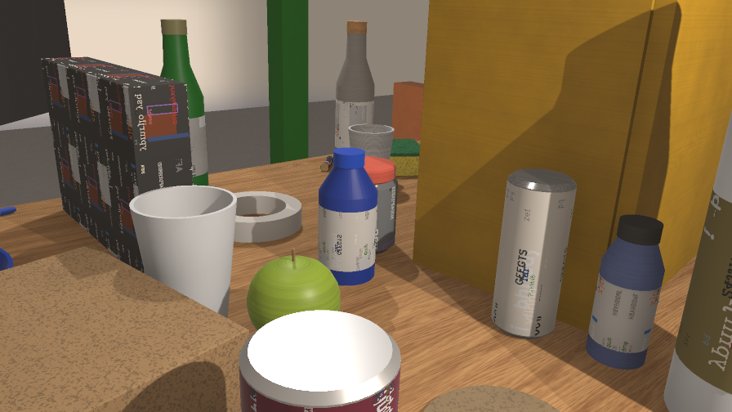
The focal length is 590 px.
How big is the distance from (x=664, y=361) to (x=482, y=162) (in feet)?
0.72

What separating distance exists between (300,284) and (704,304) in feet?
0.88

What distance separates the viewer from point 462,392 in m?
0.41

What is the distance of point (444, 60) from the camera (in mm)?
539

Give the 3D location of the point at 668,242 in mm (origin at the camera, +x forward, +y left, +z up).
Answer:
(553, -286, -34)

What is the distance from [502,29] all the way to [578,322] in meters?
0.26

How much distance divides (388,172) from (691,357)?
32.6cm

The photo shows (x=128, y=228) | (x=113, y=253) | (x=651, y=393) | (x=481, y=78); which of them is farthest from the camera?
(x=113, y=253)

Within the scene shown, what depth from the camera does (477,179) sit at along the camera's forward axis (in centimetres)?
54.2

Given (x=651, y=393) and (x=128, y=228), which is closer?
(x=651, y=393)

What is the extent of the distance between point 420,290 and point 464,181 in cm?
11.2

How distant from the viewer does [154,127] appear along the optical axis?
1.686 feet

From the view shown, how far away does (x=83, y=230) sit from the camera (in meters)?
0.67

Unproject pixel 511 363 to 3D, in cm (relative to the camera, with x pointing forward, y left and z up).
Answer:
(45.2, -11.2, -12.1)

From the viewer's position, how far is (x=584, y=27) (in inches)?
17.52

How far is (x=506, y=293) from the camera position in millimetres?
479

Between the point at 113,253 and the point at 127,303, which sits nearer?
the point at 127,303

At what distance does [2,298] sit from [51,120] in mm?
367

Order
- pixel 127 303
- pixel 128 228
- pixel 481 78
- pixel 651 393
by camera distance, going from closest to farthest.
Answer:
1. pixel 127 303
2. pixel 651 393
3. pixel 481 78
4. pixel 128 228

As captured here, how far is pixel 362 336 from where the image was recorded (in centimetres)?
27.7

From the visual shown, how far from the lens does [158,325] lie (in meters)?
0.37

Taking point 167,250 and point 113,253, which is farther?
point 113,253

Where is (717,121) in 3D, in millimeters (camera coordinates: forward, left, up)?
(575, -346, 83)
